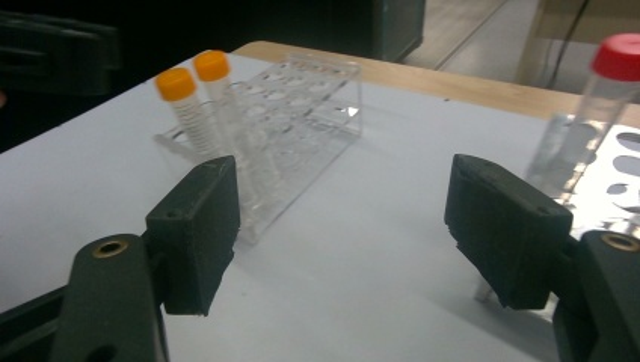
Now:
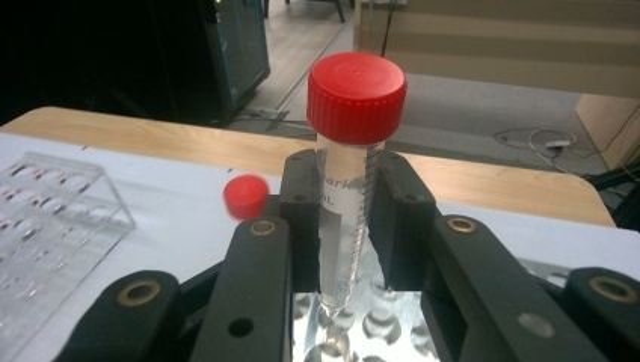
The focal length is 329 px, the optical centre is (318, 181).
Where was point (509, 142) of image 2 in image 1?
out of view
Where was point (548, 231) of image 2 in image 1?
out of view
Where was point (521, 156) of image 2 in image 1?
out of view
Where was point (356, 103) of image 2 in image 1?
moved
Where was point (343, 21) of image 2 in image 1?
out of view
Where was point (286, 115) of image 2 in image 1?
hidden
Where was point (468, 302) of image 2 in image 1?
on the gripper
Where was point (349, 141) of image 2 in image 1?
moved
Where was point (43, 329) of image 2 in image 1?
[298, 199]
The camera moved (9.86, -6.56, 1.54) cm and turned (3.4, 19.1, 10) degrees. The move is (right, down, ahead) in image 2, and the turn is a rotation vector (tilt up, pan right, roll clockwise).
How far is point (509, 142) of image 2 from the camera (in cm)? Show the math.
Match in image 1: out of view, so can't triangulate
Depth by eye ≈ 157.4 cm
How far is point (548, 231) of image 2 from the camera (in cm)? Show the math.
Match in image 1: out of view, so can't triangulate
Depth by eye ≈ 29.8 cm
